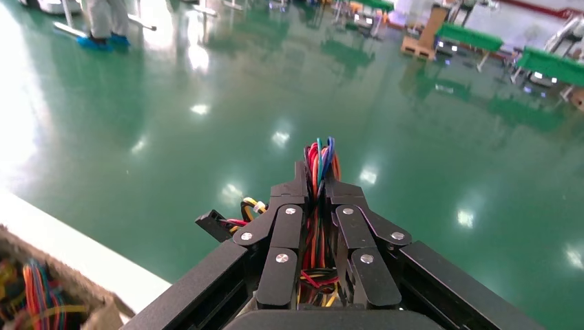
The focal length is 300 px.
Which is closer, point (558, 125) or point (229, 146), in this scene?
point (229, 146)

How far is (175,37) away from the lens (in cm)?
349.0

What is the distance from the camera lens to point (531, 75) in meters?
5.227

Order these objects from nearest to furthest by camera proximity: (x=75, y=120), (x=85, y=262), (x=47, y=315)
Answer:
1. (x=47, y=315)
2. (x=85, y=262)
3. (x=75, y=120)

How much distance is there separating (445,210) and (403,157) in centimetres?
59.6

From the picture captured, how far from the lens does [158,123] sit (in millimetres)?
2189

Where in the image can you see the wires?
(318, 156)

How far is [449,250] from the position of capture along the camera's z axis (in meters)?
1.828

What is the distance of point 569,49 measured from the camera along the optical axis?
5.287 m

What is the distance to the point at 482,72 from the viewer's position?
4914 mm

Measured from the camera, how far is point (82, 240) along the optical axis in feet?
2.262

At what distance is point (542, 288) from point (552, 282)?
10.8cm

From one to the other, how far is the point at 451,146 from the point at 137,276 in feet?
9.504

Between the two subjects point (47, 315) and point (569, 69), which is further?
point (569, 69)

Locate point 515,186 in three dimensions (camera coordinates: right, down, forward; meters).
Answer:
(1.884, 0.156, 2.532)

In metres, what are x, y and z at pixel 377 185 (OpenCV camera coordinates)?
(0.605, 0.122, 2.173)

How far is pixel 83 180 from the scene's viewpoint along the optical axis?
166.3 cm

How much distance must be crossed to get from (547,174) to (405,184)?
1662 millimetres
